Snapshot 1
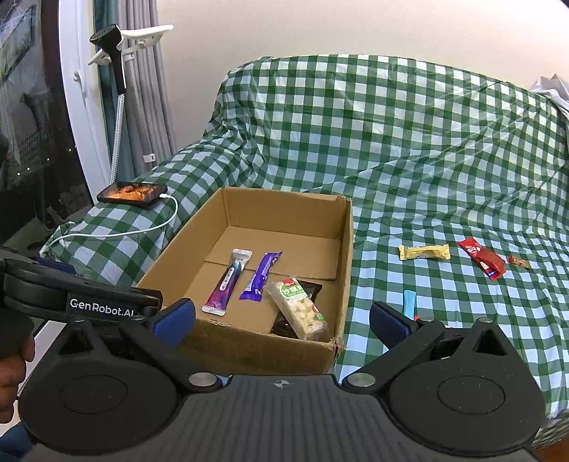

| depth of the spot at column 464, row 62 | 61.2cm. |
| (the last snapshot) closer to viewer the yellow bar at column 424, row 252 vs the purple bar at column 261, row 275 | The purple bar. |
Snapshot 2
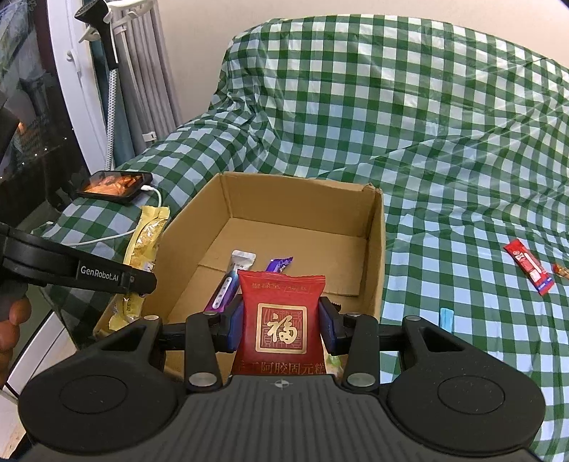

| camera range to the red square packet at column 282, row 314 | 12.0cm. |
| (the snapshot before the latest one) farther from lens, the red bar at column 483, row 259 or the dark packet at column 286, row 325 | The red bar. |
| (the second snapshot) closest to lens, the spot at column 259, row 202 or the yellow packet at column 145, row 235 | The yellow packet at column 145, row 235. |
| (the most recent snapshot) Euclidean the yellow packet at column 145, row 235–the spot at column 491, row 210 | 64.6cm. |
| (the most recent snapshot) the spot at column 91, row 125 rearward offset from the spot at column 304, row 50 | 26.5cm. |
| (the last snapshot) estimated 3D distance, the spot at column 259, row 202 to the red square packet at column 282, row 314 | 36.3cm. |
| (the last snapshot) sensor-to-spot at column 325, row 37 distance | 52.7cm. |
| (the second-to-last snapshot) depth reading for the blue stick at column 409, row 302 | 43.5cm. |
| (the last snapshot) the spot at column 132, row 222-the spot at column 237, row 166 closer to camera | The spot at column 132, row 222. |
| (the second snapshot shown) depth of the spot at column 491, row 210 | 47.4cm. |
